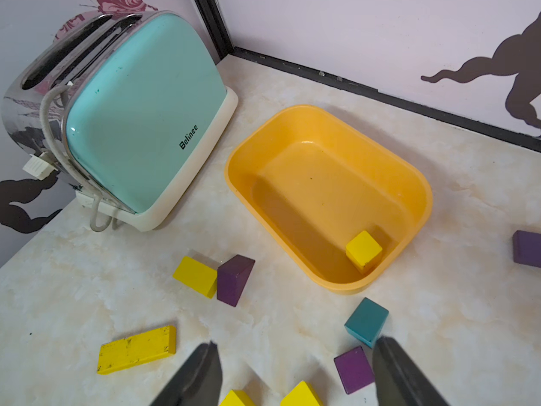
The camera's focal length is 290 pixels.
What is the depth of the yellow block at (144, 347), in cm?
34.5
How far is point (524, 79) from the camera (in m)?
0.373
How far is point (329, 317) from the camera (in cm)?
32.3
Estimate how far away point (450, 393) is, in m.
0.268
